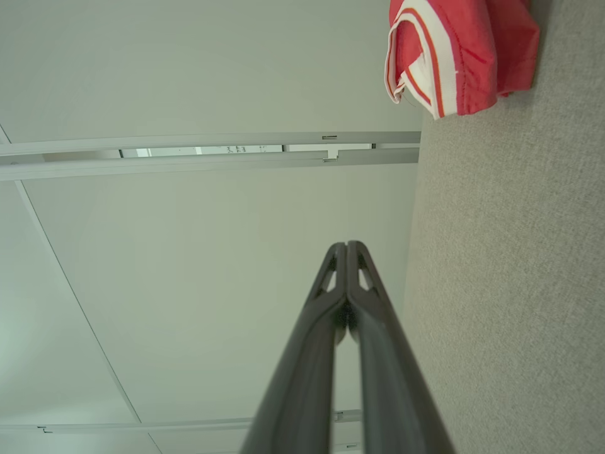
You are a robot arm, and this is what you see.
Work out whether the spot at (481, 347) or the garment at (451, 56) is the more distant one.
The spot at (481, 347) is the farther one.
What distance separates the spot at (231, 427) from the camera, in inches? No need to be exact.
Its depth is about 44 in.
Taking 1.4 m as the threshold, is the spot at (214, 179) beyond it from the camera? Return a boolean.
false
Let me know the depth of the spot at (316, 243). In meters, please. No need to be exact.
That's 0.83 m.
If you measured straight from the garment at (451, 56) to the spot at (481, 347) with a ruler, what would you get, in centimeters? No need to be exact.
Just about 22 cm.
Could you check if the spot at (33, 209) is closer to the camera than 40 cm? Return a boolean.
false
